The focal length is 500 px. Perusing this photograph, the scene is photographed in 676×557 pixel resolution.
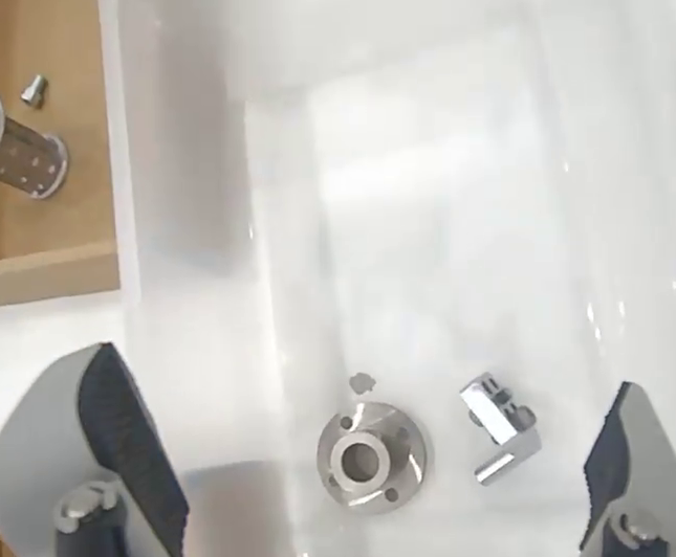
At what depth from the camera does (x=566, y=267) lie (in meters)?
0.243

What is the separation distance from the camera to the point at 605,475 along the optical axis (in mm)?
98

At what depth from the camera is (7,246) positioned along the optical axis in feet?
1.110

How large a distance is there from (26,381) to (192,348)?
0.539 feet

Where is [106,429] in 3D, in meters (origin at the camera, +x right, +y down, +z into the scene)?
(-0.046, 0.030, 0.095)

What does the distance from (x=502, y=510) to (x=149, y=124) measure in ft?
0.824

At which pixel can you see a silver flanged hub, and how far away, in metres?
(371, 460), 0.238 metres

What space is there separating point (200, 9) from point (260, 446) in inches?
8.99

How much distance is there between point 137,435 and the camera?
0.105 m

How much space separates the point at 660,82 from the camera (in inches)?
9.72

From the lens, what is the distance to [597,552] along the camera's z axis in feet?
0.253

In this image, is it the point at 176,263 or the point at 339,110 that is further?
the point at 339,110

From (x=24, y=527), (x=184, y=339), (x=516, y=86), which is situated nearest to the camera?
(x=24, y=527)

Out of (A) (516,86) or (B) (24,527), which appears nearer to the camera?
(B) (24,527)

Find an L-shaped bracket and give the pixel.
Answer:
(502,430)

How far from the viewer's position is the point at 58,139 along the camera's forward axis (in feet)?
1.115

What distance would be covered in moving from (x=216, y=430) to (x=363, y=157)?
164 millimetres

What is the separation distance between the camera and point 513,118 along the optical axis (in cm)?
26.6

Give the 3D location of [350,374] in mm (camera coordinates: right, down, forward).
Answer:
(7, 50, 261)
